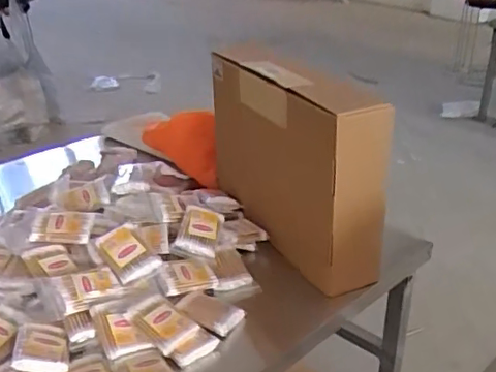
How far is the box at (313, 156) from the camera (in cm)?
85.4
